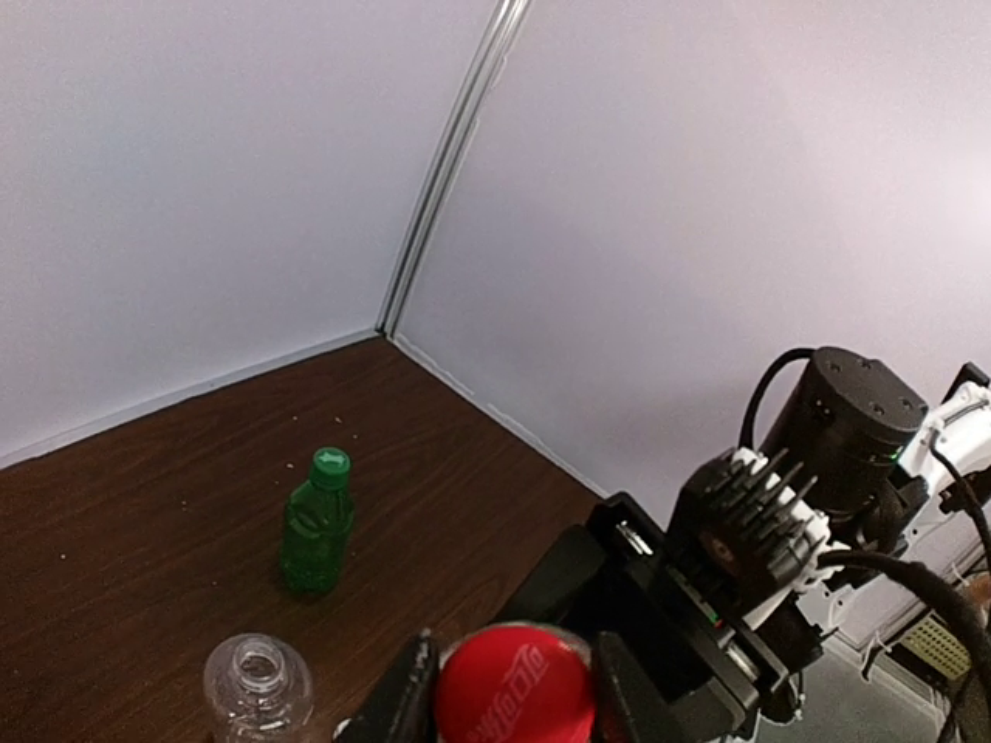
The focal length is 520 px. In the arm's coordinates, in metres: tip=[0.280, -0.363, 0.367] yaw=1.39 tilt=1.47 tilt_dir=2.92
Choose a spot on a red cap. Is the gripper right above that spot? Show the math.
Red cap: at (513, 683)
Going straight down, the gripper lands at: (514, 656)
Gap right in the picture: about -0.003 m
Gap up in the picture: about -0.011 m
Picture right, in the arm's axes = (cos(yaw), sin(yaw)) = (cos(1.39), sin(1.39)) = (0.180, 0.984)
Picture up, in the arm's axes = (-sin(yaw), cos(yaw)) = (-0.984, 0.180)
Move = gap right * picture right + gap up * picture up = -0.003 * (0.180, 0.984) + (-0.011) * (-0.984, 0.180) = (0.010, -0.005) m
Goal = tip + move = (0.280, -0.363) + (0.010, -0.005) = (0.290, -0.368) m
Distance to move = sqrt(0.010^2 + (-0.005)^2) = 0.011 m
Lined up (within 0.02 m)? 0.011 < 0.02, so yes
